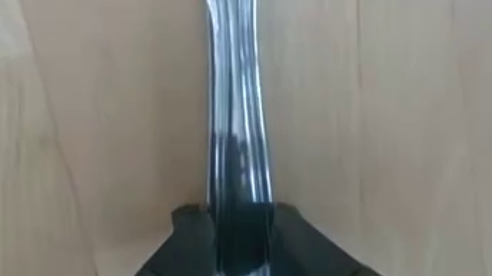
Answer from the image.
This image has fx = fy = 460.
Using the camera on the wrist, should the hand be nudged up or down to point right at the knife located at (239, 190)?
Up

